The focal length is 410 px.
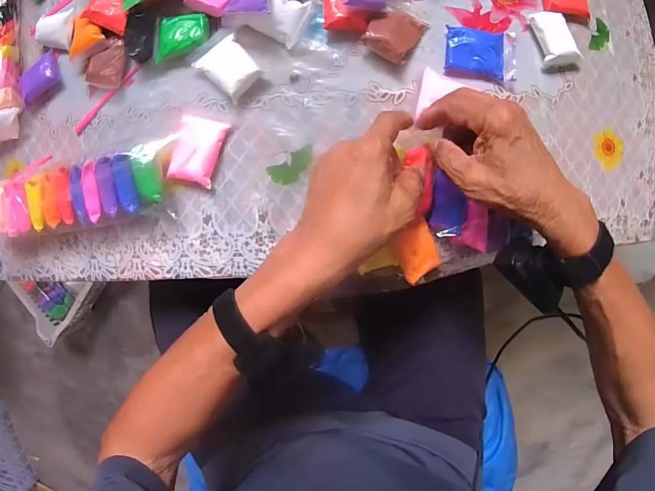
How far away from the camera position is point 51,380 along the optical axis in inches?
41.57

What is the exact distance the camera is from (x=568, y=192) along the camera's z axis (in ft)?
0.835

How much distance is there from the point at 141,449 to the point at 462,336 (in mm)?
373

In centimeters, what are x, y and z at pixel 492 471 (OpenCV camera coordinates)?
(25.5, 36.2, 52.8)

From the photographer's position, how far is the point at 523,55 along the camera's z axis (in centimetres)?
35.6

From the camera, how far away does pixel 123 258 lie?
0.400 metres

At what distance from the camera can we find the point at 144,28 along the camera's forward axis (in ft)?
1.095

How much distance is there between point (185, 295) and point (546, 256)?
42.2 cm

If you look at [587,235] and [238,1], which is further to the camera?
[238,1]

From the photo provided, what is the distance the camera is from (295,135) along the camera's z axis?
37.6 cm

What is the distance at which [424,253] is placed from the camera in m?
0.366

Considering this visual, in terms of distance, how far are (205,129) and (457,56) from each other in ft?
0.835

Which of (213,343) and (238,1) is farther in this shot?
(238,1)

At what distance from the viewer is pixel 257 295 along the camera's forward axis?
276mm

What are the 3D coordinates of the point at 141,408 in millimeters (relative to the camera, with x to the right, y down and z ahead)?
(-140, 124, 264)

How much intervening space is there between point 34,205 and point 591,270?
1.712ft

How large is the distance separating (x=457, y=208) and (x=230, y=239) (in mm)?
223

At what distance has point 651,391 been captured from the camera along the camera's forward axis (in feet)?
0.738

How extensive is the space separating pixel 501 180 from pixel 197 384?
0.849ft

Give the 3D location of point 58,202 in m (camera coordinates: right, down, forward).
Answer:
(-0.283, -0.042, 0.354)
